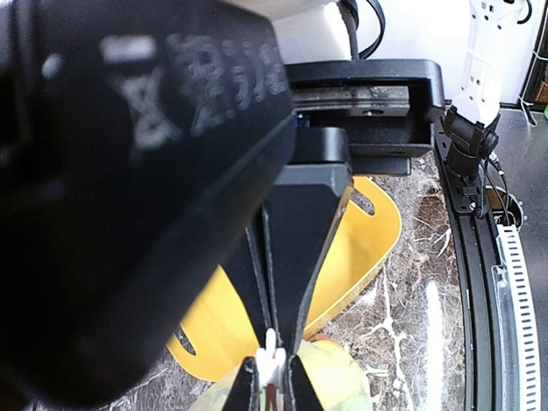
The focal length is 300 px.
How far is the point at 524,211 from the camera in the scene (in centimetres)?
40.4

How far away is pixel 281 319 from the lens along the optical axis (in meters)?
0.095

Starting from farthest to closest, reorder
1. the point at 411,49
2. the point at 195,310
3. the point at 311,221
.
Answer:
the point at 411,49, the point at 195,310, the point at 311,221

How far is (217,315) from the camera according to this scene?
1.384 ft

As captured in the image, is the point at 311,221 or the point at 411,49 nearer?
the point at 311,221

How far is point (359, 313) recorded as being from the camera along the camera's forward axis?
387 mm

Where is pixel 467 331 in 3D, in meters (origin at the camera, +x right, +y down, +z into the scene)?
(0.271, 0.174, 0.333)

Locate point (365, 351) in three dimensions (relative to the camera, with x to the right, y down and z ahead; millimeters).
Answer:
(122, 193, 355)

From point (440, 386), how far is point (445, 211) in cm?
27.5

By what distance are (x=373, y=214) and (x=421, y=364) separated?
0.216 m

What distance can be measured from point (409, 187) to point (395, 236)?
19.9 centimetres

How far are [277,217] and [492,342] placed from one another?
1.404ft

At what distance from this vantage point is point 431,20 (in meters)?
0.472

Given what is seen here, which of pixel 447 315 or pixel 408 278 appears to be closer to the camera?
pixel 447 315

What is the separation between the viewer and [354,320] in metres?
0.383

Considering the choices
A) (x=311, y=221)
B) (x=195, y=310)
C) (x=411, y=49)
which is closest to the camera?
(x=311, y=221)

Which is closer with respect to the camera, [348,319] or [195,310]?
[348,319]

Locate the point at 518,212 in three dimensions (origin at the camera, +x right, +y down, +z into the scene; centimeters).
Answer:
(42.9, 1.1, 40.7)

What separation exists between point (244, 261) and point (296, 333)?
0.032 metres

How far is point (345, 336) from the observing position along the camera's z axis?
1.227 ft

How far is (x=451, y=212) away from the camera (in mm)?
444

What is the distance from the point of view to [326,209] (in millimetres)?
78

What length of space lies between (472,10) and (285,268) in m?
0.365
